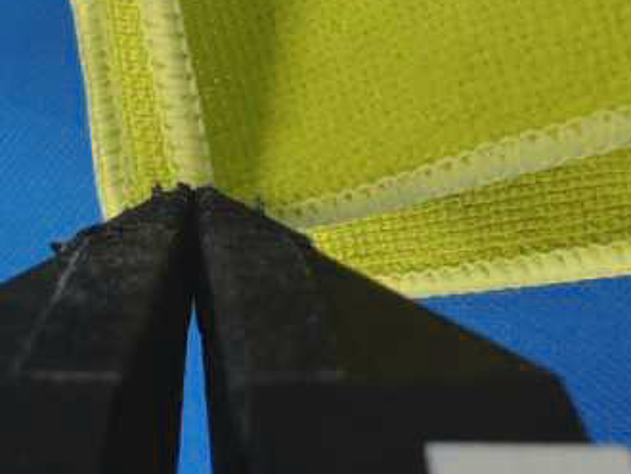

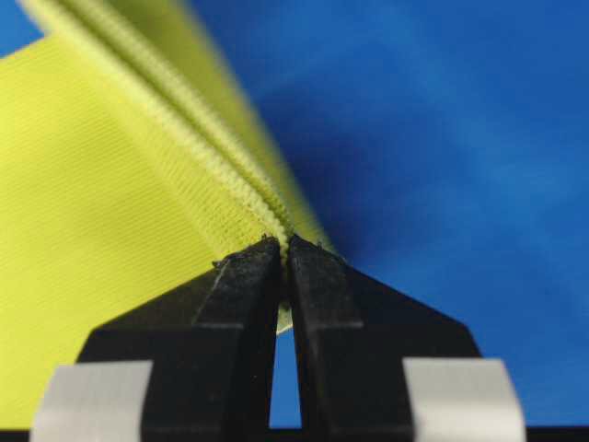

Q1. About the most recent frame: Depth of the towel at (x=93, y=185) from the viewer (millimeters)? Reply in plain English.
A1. The towel at (x=93, y=185) appears at a camera distance of 231 millimetres.

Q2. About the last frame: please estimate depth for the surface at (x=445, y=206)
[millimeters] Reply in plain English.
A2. The surface at (x=445, y=206) sits 247 millimetres from the camera.

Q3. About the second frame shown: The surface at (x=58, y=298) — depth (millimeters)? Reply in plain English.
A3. The distance between the lens and the surface at (x=58, y=298) is 229 millimetres.

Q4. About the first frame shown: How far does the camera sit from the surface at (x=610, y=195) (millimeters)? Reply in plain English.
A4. Relative to the camera, the surface at (x=610, y=195) sits at a depth of 191 millimetres.

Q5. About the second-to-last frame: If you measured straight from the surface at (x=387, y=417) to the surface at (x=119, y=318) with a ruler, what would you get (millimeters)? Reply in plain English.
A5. The 3D distance between the surface at (x=387, y=417) and the surface at (x=119, y=318) comes to 29 millimetres.

